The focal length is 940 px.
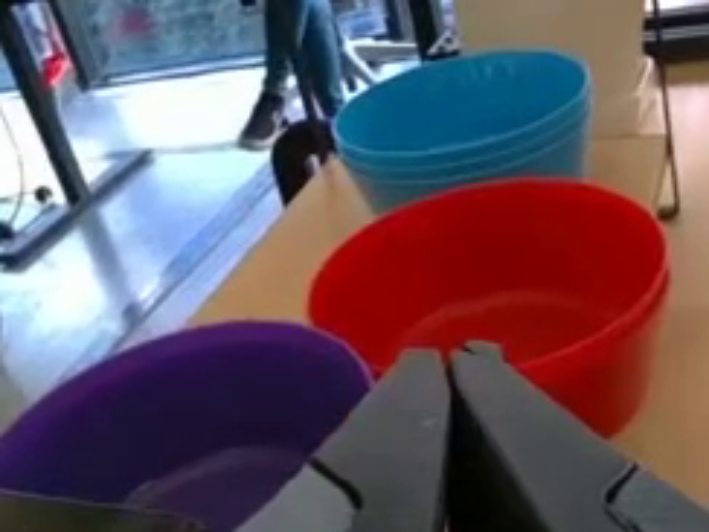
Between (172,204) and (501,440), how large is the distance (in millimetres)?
2970

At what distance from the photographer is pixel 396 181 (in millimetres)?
400

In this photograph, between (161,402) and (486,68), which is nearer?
(161,402)

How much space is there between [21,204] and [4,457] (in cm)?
319.1

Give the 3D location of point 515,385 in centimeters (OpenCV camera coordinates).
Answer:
(1.5, 1.1, 9.1)

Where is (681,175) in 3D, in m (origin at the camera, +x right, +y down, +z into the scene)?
(0.193, -0.053, 0.550)

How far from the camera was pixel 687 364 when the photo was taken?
1.334ft

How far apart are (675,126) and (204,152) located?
285.5 centimetres

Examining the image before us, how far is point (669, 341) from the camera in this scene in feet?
1.388

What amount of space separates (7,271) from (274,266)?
2.554 m

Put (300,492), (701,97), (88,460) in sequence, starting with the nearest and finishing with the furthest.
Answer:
(300,492)
(88,460)
(701,97)

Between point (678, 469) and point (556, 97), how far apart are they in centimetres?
18.3

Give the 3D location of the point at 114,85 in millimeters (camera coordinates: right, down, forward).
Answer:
(-1060, -799, 4127)

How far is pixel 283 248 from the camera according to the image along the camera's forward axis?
0.531 metres

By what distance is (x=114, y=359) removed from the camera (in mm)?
303

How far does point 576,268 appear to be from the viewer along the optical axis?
36.2 cm

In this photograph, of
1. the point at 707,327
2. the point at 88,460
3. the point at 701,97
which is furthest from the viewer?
the point at 701,97

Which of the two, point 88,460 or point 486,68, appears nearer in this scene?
point 88,460

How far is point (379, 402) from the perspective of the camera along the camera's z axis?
0.087m

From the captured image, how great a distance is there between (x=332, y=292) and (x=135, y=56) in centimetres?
382.2

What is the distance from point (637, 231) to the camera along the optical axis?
32.2 centimetres

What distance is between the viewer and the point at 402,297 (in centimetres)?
37.4

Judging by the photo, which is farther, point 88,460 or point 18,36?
point 18,36
